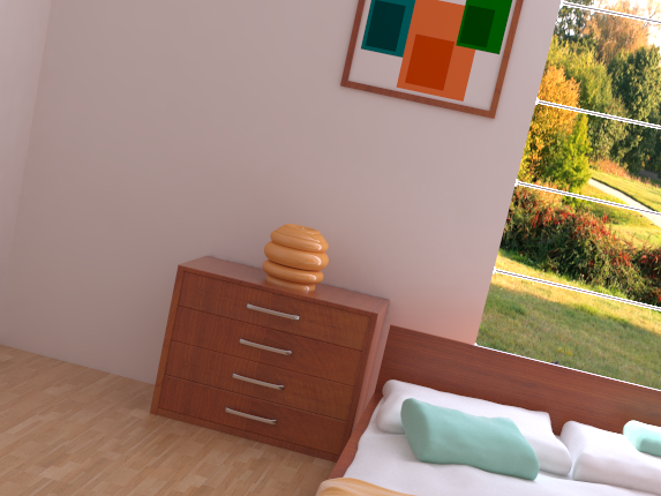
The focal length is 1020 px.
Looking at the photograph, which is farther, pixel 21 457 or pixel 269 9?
pixel 269 9

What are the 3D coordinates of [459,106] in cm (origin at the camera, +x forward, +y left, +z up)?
(420, -52, 57)

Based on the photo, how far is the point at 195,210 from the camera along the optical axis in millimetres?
4420

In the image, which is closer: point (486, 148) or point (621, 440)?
point (621, 440)

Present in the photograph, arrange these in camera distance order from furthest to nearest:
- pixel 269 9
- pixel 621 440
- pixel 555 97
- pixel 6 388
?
pixel 555 97 → pixel 269 9 → pixel 6 388 → pixel 621 440

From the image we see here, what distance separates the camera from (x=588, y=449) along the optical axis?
3483mm

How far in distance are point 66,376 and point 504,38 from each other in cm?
230

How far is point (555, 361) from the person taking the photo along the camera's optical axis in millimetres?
6299

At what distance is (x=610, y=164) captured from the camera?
615 centimetres

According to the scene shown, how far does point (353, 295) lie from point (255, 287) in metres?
0.45

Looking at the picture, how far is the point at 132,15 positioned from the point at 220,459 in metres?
1.93

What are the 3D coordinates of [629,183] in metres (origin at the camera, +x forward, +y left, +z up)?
(6.15, -1.77, 0.38)

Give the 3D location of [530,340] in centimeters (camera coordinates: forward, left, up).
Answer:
(630, -123, -57)

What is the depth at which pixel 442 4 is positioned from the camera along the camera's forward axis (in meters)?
4.18

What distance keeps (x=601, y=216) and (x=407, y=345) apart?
8.42 feet

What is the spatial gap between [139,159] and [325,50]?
929 mm

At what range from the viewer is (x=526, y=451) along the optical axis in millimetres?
3291

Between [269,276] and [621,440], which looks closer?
[621,440]

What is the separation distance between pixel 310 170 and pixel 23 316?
4.83 ft

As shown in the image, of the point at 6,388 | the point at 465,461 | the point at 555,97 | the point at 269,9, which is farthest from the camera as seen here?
the point at 555,97

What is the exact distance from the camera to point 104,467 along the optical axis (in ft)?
11.2

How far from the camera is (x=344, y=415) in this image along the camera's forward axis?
3.97 meters

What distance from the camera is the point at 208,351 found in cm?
404
